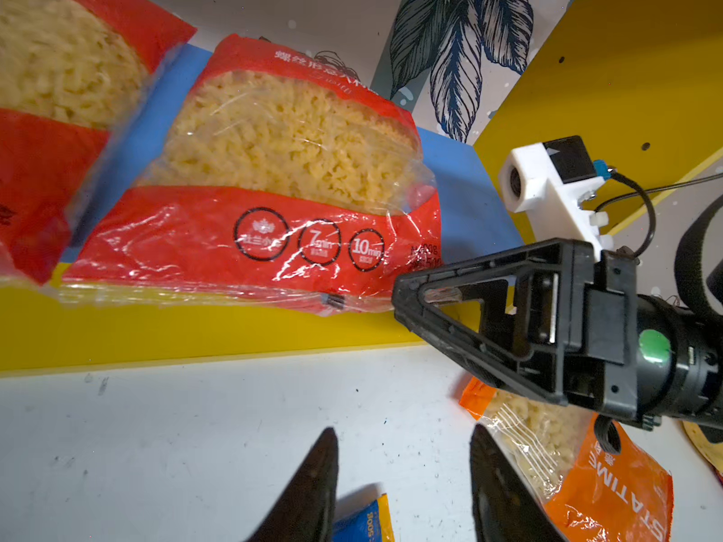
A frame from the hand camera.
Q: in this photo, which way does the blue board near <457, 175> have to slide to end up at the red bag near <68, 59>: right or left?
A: left
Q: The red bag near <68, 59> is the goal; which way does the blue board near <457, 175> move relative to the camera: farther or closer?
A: closer
